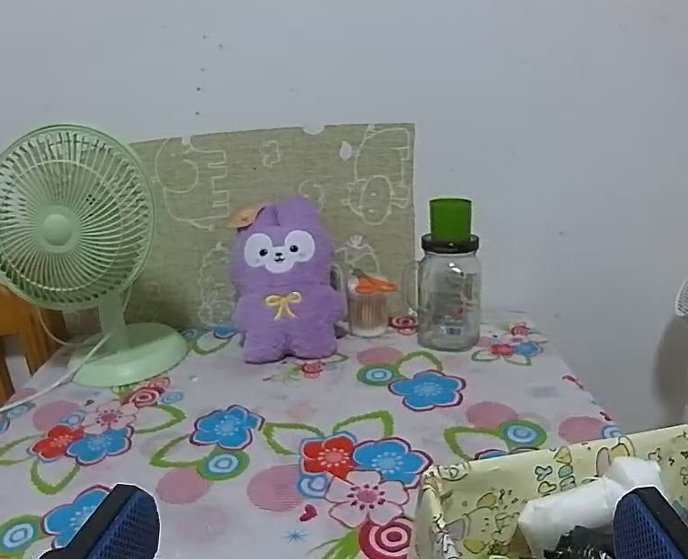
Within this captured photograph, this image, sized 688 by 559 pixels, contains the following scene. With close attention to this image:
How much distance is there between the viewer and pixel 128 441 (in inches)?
20.39

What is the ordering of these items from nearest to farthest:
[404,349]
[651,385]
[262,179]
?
[404,349] → [262,179] → [651,385]

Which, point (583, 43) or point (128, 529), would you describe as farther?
point (583, 43)

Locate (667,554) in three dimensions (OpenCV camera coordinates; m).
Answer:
(0.057, 0.048, 0.076)

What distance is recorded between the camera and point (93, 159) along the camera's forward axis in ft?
1.770

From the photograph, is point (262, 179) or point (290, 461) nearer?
point (290, 461)

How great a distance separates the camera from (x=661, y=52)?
27.88 inches

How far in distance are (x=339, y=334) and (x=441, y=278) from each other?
17.2 cm

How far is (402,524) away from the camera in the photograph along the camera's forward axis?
15.23 inches

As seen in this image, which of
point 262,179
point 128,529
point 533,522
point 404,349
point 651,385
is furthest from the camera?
point 651,385

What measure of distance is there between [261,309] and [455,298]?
239 mm

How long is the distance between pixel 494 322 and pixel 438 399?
238mm

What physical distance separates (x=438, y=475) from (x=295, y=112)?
0.577 meters

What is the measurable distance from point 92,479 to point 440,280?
45.4cm

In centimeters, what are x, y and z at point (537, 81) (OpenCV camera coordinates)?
(27.4, -29.3, 72.9)

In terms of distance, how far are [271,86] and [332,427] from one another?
18.49 inches

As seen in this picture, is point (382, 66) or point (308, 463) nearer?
point (308, 463)

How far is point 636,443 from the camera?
306 millimetres

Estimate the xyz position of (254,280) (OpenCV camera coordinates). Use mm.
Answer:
(-113, 1, 690)

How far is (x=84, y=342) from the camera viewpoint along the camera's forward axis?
2.379 ft

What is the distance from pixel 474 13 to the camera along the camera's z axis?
27.59 inches

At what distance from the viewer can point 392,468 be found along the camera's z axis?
1.501 ft

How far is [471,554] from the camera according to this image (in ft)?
1.018
